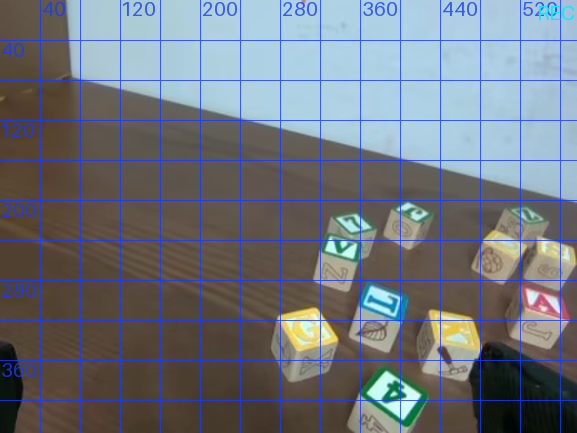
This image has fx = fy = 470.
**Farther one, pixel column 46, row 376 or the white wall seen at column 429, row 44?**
It's the white wall seen at column 429, row 44.

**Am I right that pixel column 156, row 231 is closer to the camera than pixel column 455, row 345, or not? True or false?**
False.

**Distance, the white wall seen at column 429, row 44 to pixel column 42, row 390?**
~20.3in

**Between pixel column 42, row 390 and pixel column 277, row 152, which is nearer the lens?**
Pixel column 42, row 390 is closer to the camera.

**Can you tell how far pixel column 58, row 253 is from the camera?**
It's roughly 14.1in from the lens.

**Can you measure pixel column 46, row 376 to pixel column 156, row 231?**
Best guess: 6.3in.

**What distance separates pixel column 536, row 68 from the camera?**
21.0in, roughly.

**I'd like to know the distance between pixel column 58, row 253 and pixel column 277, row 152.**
My estimate is 11.7in.

